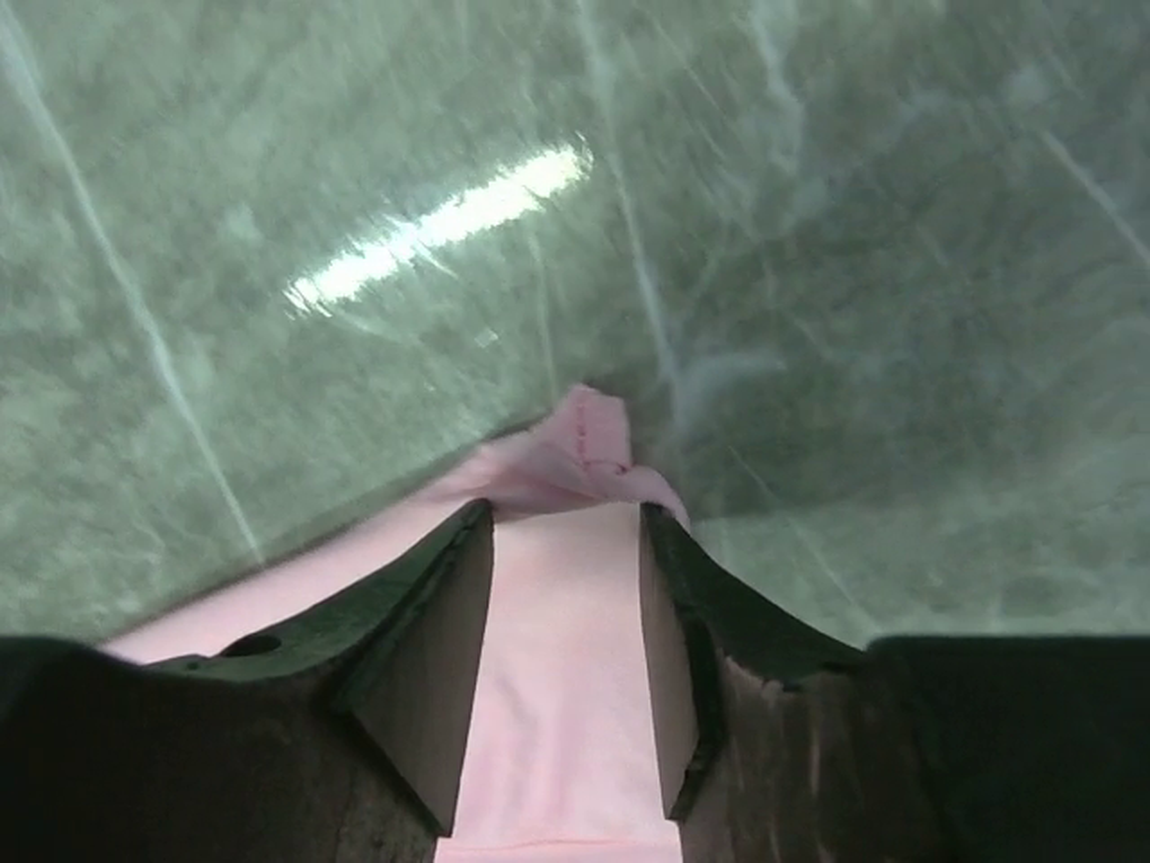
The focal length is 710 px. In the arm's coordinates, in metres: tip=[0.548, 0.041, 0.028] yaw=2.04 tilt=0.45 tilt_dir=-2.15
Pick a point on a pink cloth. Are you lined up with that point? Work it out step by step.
Pink cloth: pixel (561, 781)
Spot straight below the gripper: (573, 497)
Gap right in the picture ≈ -0.005 m
Gap up in the picture ≈ -0.101 m
Picture right, in the arm's axes = (cos(yaw), sin(yaw)) = (cos(2.04), sin(2.04)) = (-0.452, 0.892)
Picture up, in the arm's axes = (-sin(yaw), cos(yaw)) = (-0.892, -0.452)
Move = gap right · picture right + gap up · picture up = -0.005 · (-0.452, 0.892) + (-0.101) · (-0.892, -0.452) = (0.092, 0.041) m
Target = tip + move = (0.548, 0.041) + (0.092, 0.041) = (0.640, 0.082) m
Length of the move = √(0.092² + 0.041²) = 0.101 m
Lined up (within 0.02 m)? 0.101 ≥ 0.02, so no
